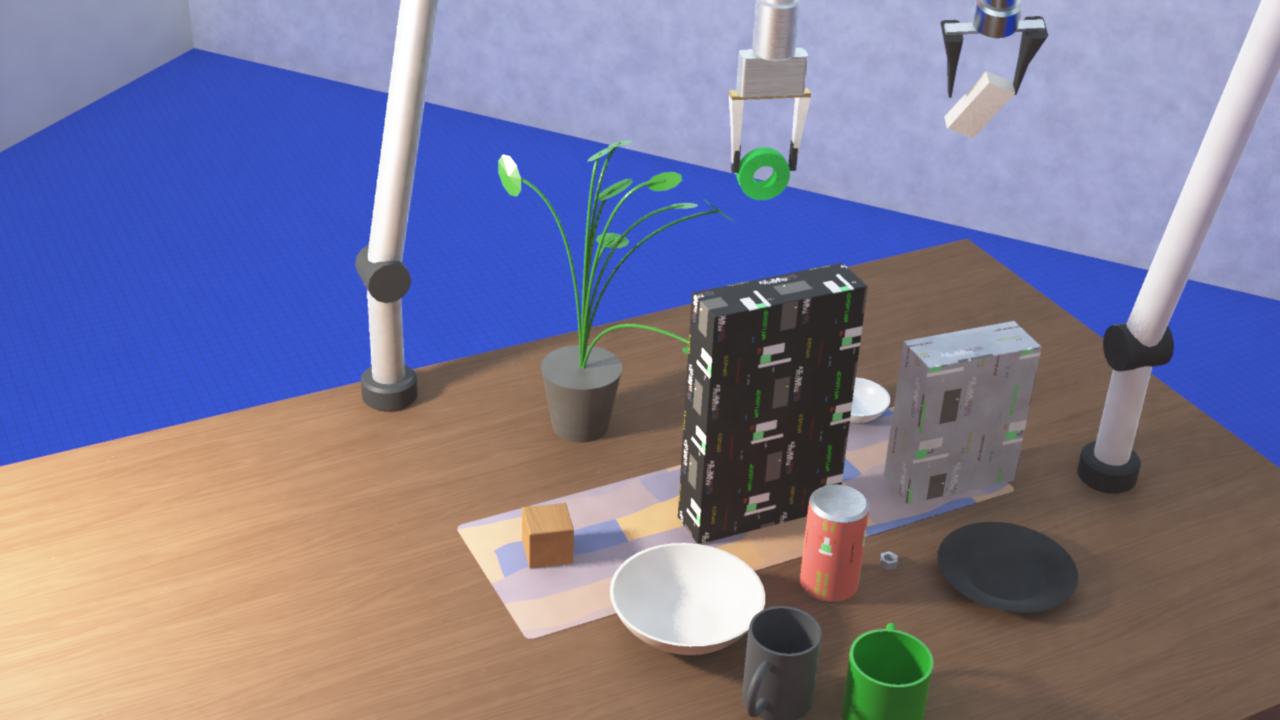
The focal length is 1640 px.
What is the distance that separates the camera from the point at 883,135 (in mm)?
4477

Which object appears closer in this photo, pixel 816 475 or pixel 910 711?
pixel 910 711

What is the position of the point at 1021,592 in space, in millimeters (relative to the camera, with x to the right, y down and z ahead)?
(434, 264, 1863)

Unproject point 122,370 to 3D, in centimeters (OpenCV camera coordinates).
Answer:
(-118.9, 2.4, 376.4)

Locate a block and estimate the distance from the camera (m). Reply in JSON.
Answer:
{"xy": [979, 104], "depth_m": 2.236}

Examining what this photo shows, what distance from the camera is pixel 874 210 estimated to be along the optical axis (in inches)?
180.06

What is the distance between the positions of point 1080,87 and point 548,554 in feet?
9.116

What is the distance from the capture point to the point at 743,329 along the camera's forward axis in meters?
1.772

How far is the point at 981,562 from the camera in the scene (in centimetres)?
190.5

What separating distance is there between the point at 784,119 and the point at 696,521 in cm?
282.9

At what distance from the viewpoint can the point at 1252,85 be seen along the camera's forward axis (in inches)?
65.74

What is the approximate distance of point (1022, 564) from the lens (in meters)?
1.905

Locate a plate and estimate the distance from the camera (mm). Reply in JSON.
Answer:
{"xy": [1007, 567], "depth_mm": 1899}

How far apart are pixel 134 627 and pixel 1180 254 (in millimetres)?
1219

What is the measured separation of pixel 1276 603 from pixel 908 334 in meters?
0.655

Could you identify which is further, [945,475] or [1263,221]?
[1263,221]

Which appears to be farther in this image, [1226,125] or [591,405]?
[591,405]

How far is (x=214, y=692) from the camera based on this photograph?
1.689 metres

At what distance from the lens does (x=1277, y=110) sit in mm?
4003
